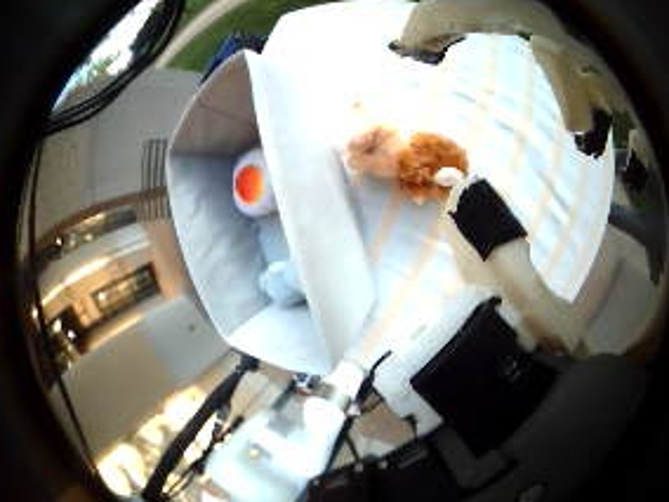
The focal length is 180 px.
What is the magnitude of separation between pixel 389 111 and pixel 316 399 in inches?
20.59

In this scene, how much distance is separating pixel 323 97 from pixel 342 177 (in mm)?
138

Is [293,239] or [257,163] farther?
[257,163]

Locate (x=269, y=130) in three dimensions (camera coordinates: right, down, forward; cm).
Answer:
(-4.8, -8.8, 11.2)

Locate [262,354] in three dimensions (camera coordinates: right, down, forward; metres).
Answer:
(-0.100, 0.141, 0.214)

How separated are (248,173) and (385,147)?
0.204 metres

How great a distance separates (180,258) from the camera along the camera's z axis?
106.41 inches

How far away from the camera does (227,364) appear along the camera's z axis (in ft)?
8.314

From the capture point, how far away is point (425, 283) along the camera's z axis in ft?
0.802

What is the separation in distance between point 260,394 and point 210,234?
3.379 meters

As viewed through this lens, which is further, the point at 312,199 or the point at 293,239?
the point at 312,199

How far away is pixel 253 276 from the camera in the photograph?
1.112 feet

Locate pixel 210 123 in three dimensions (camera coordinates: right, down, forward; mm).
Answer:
(-183, -188, 196)

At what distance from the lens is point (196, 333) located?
8.853 ft

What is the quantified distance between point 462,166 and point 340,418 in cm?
48.0

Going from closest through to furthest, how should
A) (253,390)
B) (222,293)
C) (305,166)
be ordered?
(305,166), (222,293), (253,390)

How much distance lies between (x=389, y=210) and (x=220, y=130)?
0.958ft

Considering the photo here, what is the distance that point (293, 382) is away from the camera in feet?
2.315

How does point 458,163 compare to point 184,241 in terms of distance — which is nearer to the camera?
point 458,163

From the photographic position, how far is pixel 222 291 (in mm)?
283

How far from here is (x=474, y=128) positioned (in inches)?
6.20

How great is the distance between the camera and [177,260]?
110.70 inches

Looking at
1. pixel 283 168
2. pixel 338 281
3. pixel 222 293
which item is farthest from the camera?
pixel 222 293
